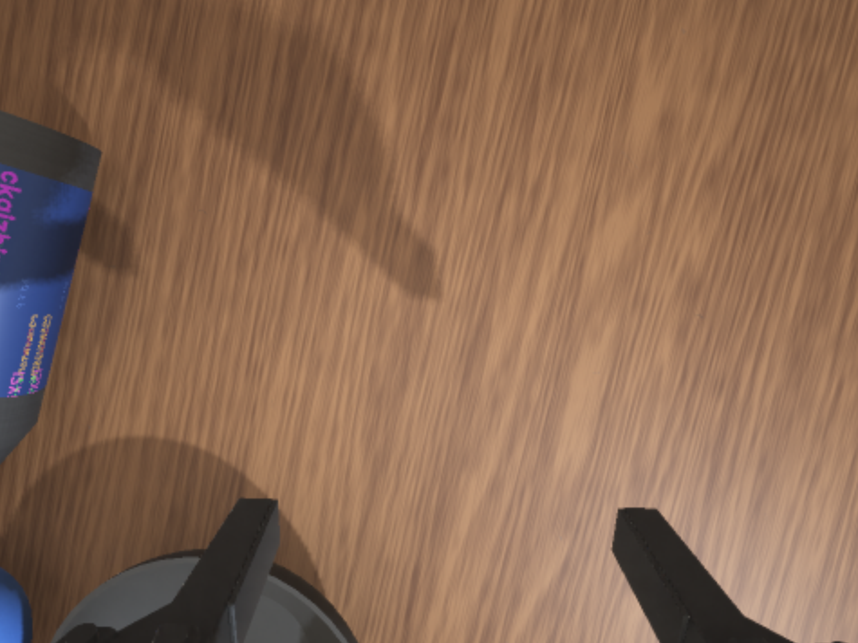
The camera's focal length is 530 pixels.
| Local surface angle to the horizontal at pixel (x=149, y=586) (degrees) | 45 degrees |
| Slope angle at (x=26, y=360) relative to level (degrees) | 83 degrees |
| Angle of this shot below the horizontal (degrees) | 87 degrees |
